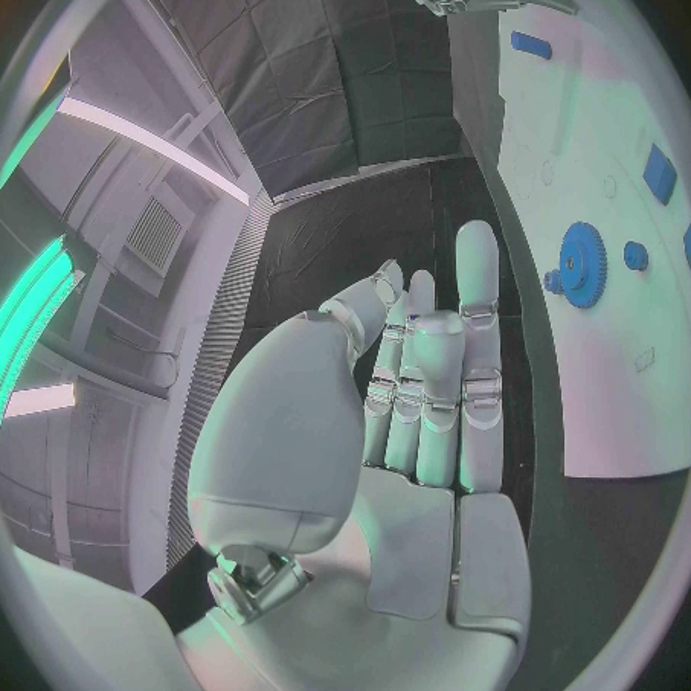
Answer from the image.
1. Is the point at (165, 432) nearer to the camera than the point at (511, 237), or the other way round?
The point at (511, 237).
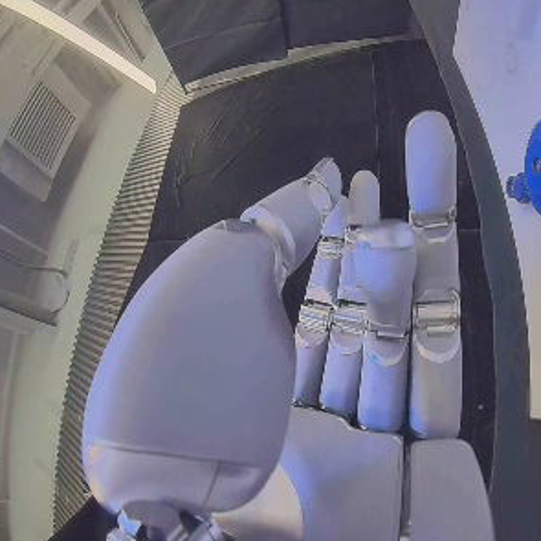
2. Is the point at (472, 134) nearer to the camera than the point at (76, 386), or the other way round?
The point at (472, 134).
